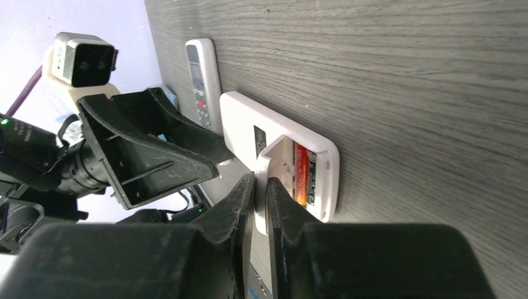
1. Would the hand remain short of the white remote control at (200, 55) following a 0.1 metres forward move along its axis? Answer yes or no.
yes
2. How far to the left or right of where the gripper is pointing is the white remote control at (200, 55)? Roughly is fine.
left: 6 centimetres
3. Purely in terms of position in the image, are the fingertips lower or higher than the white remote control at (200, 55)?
lower
